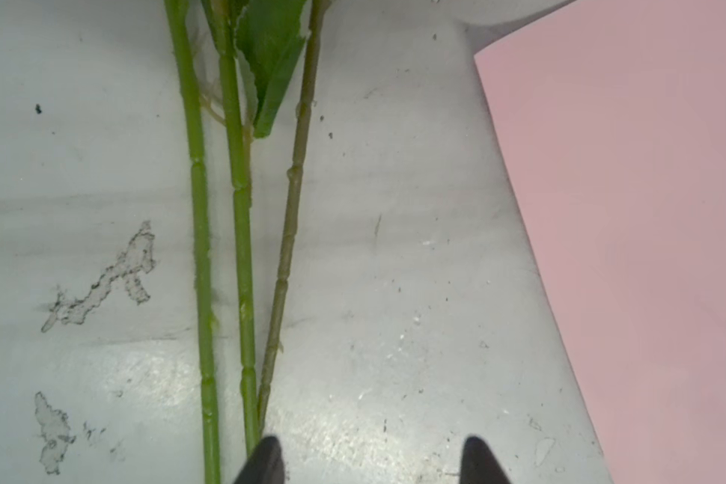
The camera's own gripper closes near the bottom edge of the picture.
In the pointing direction, the distance still to close between the jaws and the loose flowers located at 242,243 is 3 inches.
